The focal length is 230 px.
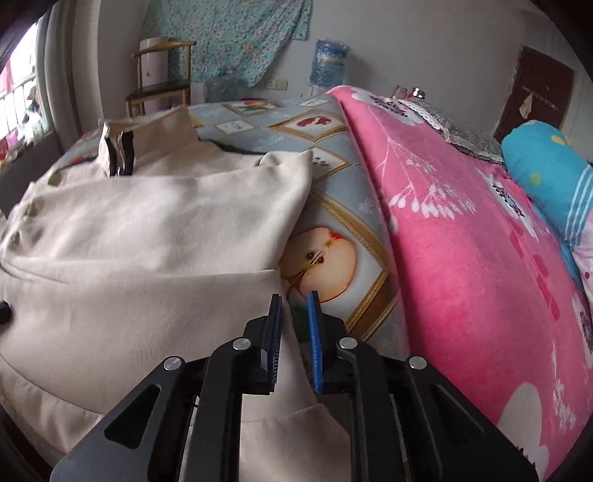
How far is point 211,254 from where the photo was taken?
15.9cm

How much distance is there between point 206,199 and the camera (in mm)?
200

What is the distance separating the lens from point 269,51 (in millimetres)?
1302

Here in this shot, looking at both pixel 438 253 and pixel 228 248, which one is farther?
pixel 438 253

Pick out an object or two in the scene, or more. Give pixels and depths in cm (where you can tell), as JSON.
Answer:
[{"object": "turquoise dotted pillow", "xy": [549, 174]}, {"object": "pink white-flowered blanket", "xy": [463, 260], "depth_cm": 18.0}, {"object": "grey-blue bedsheet", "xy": [334, 208], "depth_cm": 21.6}]

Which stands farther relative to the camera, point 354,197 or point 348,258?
point 354,197

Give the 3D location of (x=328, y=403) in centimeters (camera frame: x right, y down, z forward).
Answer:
(2.0, 9.3, 11.0)

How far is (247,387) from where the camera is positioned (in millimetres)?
64

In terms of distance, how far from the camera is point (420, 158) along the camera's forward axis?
0.324 m

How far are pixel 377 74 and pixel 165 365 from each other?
2.224 metres

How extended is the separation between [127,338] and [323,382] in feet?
0.386

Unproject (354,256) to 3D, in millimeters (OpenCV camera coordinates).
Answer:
(48, 9, 180)

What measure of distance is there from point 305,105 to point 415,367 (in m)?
0.549

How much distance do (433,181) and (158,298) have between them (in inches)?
13.50

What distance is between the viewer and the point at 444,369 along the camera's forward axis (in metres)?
0.130

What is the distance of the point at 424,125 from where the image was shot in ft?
1.694

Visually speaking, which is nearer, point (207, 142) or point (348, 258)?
point (348, 258)

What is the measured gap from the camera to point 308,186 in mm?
219
